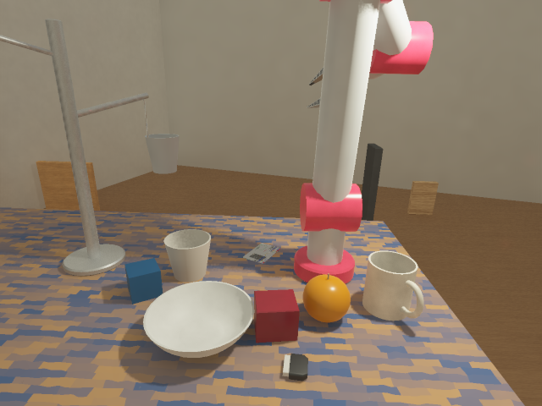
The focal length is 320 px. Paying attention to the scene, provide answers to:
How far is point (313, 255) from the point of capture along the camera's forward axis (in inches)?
25.44

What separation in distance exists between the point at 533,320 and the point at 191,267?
1.735m

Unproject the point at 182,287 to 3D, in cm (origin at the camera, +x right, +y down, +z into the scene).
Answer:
(-14.9, 14.2, 54.6)

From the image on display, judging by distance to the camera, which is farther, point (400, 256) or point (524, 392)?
point (524, 392)

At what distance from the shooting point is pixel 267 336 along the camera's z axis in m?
0.484

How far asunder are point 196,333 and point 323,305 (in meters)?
0.201

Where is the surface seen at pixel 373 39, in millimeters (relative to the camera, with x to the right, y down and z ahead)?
(154, -247, 487)

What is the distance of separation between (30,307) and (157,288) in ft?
0.685

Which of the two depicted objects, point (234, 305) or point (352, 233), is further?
point (352, 233)

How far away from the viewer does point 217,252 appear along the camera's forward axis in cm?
75.4

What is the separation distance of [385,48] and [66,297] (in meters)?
0.731

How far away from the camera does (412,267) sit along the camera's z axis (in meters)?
0.558

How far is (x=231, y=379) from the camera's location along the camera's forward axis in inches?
16.76

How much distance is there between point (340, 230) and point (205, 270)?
0.925 ft

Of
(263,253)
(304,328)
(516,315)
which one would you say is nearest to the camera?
(304,328)

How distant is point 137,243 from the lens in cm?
78.8

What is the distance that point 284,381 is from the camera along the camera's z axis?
42.5 centimetres

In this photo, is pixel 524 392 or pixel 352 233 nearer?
pixel 352 233

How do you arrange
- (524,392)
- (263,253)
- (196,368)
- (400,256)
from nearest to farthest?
(196,368)
(400,256)
(263,253)
(524,392)

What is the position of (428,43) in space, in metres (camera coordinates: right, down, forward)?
(0.292, -0.295, 0.598)

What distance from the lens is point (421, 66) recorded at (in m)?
0.624

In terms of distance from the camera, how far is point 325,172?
57.3cm

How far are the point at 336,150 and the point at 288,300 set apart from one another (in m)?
0.260
